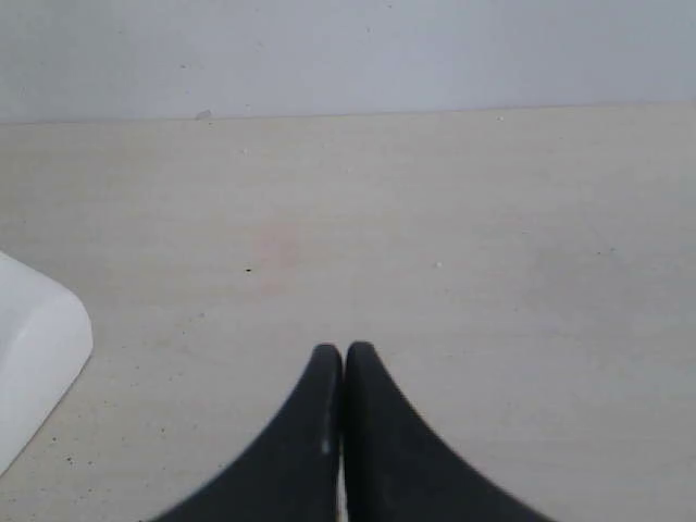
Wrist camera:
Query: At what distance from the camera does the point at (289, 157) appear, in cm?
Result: 57.3cm
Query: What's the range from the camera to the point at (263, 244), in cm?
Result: 44.9cm
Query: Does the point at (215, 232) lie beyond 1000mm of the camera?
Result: No
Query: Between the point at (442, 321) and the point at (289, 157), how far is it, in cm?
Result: 28.1cm
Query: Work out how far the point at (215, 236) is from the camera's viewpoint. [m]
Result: 0.461m
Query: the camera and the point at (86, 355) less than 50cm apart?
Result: Yes
